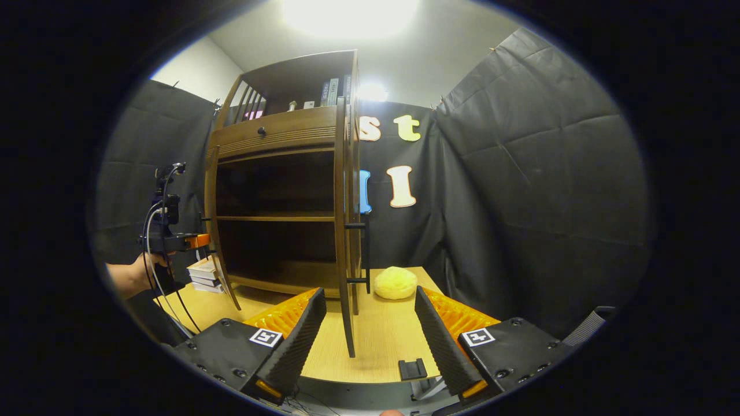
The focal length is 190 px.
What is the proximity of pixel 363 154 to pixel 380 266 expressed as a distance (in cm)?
88.1

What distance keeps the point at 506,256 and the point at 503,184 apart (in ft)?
1.172

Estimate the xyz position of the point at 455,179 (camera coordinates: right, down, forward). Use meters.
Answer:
(0.495, -0.217, 1.004)

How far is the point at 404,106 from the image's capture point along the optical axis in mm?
1261

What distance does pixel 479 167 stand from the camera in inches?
30.06

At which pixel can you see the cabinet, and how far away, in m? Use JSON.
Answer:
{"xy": [277, 139], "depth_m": 0.462}

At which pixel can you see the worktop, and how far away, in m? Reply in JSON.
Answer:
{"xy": [381, 334], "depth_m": 0.431}

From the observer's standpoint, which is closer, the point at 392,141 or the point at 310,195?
the point at 310,195

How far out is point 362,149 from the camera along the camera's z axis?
1212 millimetres

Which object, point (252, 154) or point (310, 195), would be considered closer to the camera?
point (252, 154)

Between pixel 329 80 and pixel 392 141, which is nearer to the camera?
pixel 329 80

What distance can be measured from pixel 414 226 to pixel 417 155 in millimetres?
562

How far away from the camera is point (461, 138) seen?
894 millimetres

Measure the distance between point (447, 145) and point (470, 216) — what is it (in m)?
0.560

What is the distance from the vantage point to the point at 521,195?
1.709 feet

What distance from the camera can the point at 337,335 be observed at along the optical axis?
1.335 feet

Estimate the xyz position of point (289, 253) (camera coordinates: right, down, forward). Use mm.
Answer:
(-449, 260, 936)

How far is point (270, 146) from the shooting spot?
0.462 meters

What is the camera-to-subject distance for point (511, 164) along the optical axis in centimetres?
54.9
